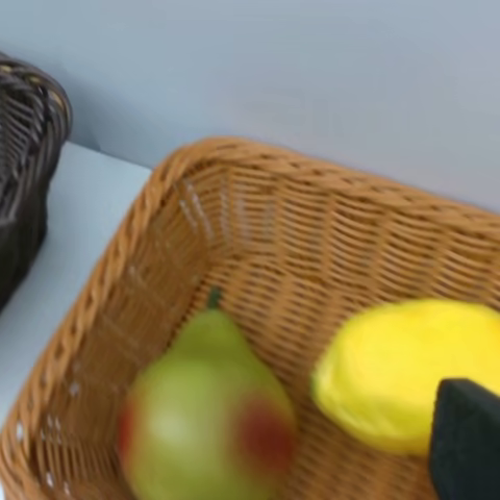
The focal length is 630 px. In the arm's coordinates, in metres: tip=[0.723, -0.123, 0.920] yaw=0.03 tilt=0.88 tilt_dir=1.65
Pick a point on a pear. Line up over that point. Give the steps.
Pear: pixel (208, 407)
Spot straight below the gripper: (198, 496)
Offset right in the picture ≈ 0.005 m
Offset up in the picture ≈ 0.028 m
Picture right, in the arm's axes = (cos(yaw), sin(yaw)) = (cos(0.03), sin(0.03)) = (1.000, 0.030)
Picture up, in the arm's axes = (-sin(yaw), cos(yaw)) = (-0.030, 1.000)
Move = offset right * picture right + offset up * picture up = 0.005 * (1.000, 0.030) + 0.028 * (-0.030, 1.000) = (0.004, 0.028) m
Target = tip + move = (0.723, -0.123) + (0.004, 0.028) = (0.727, -0.095) m
Length of the move = sqrt(0.004^2 + 0.028^2) = 0.028 m
Lined up before moving (within 0.02 m)? 0.028 >= 0.02, so no
